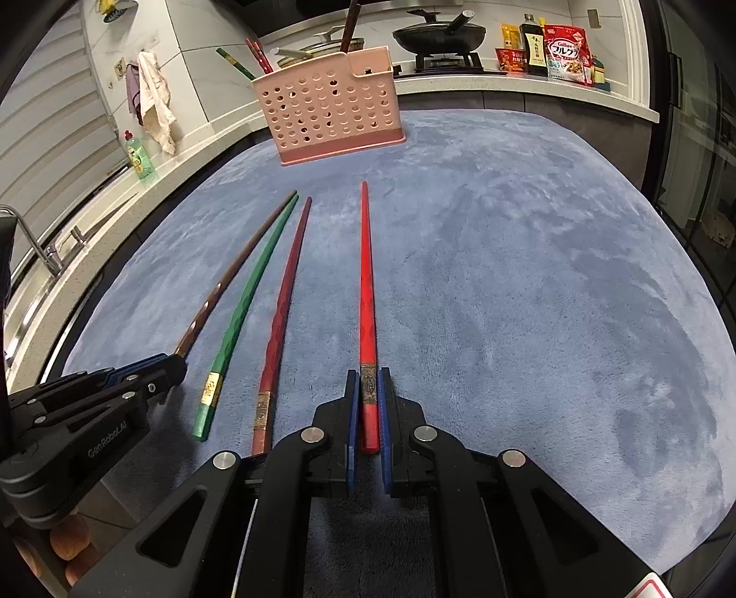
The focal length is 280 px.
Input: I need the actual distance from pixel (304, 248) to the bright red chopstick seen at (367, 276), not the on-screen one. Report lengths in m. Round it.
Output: 0.07 m or so.
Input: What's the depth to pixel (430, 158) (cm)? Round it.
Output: That's 28 cm.
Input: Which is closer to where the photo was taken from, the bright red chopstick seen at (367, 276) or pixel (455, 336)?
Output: Looks like pixel (455, 336).
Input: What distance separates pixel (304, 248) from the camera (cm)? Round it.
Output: Estimated at 21 cm.
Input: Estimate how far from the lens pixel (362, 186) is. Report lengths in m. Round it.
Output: Pixel (362, 186) sits about 0.25 m away.
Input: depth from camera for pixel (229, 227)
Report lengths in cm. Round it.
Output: It's roughly 27 cm from the lens.
